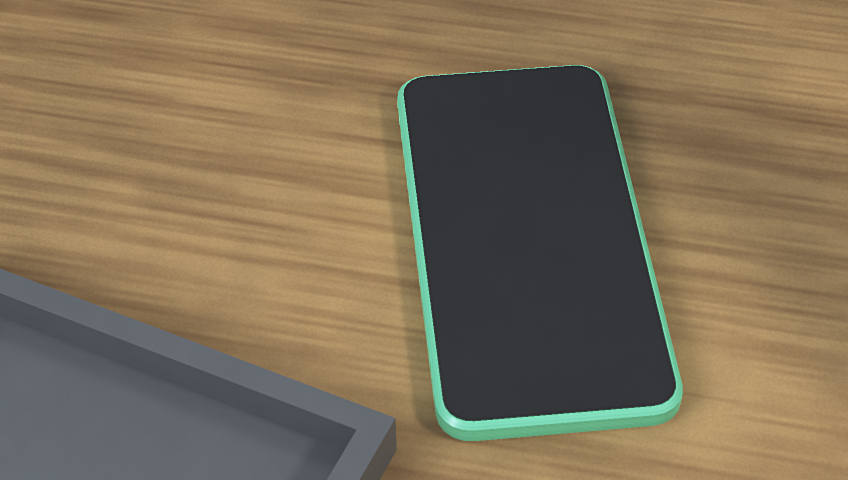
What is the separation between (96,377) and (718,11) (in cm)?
25.1

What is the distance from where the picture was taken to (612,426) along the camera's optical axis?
44.9 centimetres

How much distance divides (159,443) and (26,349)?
5.3 cm

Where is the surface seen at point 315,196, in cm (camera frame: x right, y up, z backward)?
(-3.4, 1.4, -51.2)

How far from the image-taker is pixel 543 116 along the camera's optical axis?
20.58 inches

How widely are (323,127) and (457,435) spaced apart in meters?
0.13

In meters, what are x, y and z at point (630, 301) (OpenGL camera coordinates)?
(0.059, -0.018, -0.472)

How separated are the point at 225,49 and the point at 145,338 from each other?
13.8 cm

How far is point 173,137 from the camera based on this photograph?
530 mm

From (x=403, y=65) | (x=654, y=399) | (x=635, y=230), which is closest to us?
(x=654, y=399)

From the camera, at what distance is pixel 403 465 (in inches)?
17.50

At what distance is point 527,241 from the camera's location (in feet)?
1.60

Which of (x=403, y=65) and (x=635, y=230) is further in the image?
(x=403, y=65)

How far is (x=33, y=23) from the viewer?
568mm

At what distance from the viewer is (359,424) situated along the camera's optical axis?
0.43m

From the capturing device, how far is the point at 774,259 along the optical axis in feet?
1.62

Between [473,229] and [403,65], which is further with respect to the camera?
[403,65]

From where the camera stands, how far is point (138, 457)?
443 millimetres

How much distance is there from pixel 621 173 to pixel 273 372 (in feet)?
0.43

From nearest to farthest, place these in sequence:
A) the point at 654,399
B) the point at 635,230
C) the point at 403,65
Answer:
1. the point at 654,399
2. the point at 635,230
3. the point at 403,65

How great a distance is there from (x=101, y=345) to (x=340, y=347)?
68 mm

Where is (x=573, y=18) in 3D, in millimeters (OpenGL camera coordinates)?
(52, 77, -567)

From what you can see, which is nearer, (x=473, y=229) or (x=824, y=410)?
(x=824, y=410)
